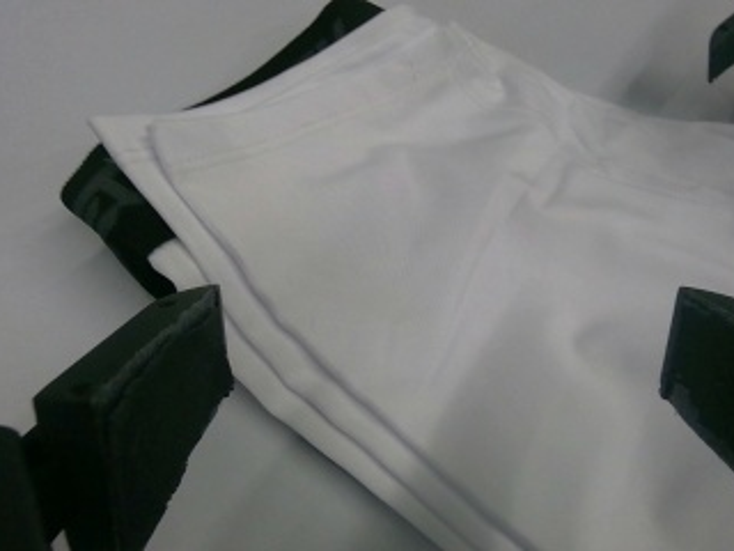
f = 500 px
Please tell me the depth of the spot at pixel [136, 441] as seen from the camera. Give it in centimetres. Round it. Along the camera's viewing axis, the spot at pixel [136, 441] is 7 cm out.
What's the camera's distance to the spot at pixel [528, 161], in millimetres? From the lens, the spot at pixel [528, 161] is about 193 mm away.
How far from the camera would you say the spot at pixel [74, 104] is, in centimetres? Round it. The spot at pixel [74, 104] sits 19 cm from the camera.
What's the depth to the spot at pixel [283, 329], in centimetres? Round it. From the lens, the spot at pixel [283, 329] is about 14 cm away.
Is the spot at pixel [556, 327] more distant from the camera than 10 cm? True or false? true
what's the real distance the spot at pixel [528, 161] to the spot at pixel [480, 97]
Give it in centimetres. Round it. The spot at pixel [528, 161] and the spot at pixel [480, 97] are 4 cm apart.
